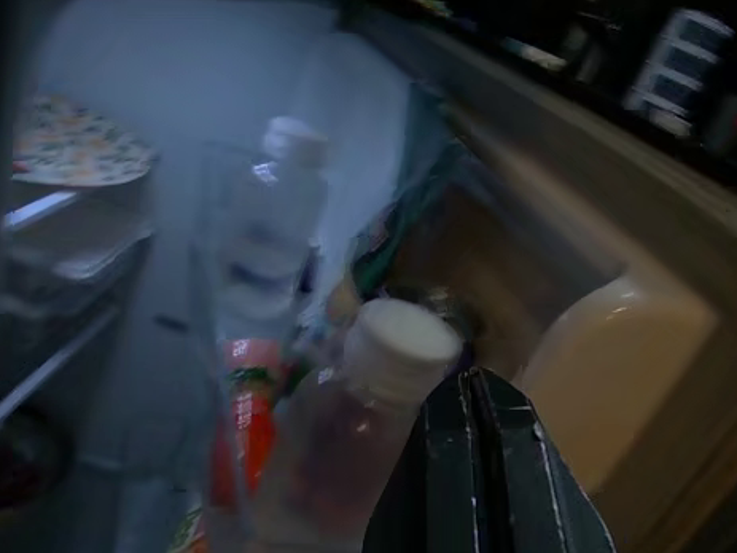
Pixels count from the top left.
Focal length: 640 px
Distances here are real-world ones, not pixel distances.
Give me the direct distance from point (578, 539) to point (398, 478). About 2.4 cm
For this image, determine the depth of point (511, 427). About 8.1 cm
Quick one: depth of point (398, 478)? About 8.2 cm
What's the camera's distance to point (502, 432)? About 7.9 cm
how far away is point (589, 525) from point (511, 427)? About 1.6 cm
